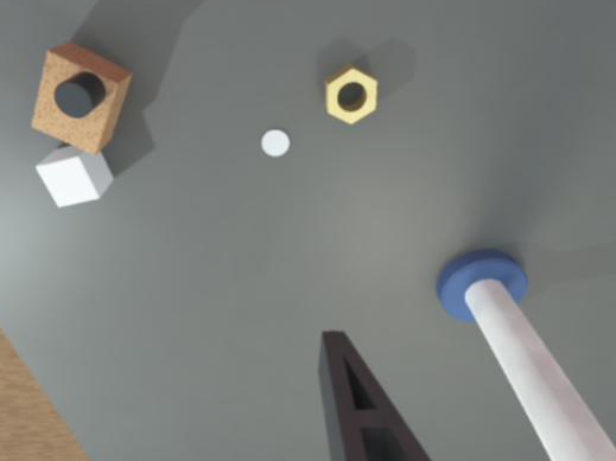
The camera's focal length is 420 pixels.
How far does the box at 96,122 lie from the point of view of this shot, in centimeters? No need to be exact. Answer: 34 cm.
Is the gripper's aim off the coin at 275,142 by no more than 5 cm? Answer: No.
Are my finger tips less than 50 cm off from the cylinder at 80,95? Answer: Yes.
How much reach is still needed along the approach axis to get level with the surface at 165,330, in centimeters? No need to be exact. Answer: 31 cm.
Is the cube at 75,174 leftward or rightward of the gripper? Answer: Left.
